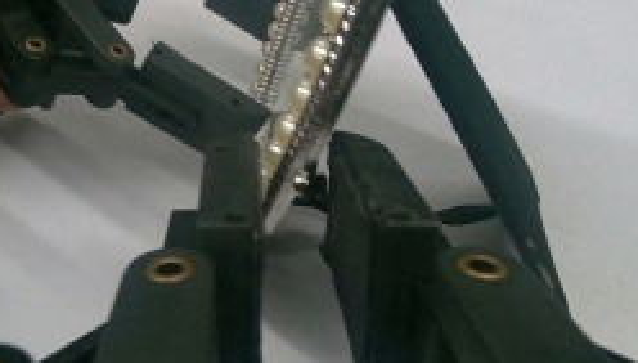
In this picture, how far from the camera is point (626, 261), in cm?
20.4 centimeters

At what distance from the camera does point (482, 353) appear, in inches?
2.4 inches

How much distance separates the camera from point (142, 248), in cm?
20.4 centimeters

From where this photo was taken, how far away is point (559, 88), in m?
0.264 meters

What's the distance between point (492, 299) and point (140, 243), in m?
0.163 meters

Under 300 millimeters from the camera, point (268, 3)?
Yes

